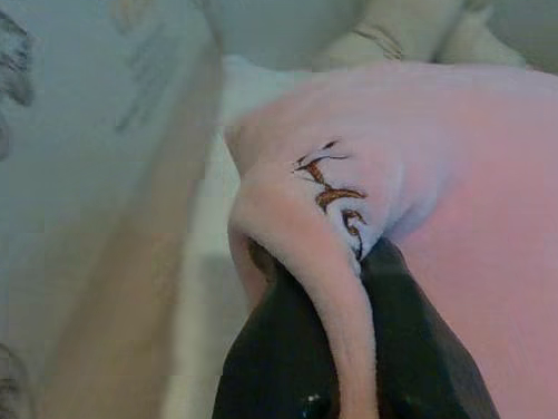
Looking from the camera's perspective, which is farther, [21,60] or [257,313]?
[21,60]

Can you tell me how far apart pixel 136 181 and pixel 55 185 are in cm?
15.7

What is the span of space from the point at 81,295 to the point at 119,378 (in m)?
0.06

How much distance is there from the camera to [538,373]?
0.09 m

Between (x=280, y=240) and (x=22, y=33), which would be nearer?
(x=280, y=240)

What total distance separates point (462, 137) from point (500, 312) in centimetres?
5.8

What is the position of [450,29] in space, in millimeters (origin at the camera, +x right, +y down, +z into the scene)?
(372, -390, 968)

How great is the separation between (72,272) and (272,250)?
0.24 meters

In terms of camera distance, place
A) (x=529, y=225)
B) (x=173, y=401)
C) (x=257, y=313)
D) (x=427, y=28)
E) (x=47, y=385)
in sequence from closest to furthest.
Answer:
(x=257, y=313) → (x=529, y=225) → (x=47, y=385) → (x=173, y=401) → (x=427, y=28)

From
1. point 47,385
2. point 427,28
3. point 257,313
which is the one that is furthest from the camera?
point 427,28

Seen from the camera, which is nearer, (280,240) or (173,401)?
(280,240)

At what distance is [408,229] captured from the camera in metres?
0.11

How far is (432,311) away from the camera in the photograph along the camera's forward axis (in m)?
0.07

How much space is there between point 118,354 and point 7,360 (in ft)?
0.30

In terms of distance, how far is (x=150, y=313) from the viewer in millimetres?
353

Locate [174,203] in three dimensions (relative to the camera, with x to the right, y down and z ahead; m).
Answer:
(-0.113, -0.006, 0.498)

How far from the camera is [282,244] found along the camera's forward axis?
0.237 feet

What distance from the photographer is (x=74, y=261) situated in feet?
0.93

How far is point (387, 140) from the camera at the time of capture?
0.10 meters

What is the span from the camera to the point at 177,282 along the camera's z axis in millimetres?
414

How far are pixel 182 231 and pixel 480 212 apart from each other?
1.302ft

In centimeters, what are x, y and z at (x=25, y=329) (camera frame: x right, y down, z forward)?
(-12.4, 5.9, 22.5)

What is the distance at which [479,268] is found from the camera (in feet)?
0.34
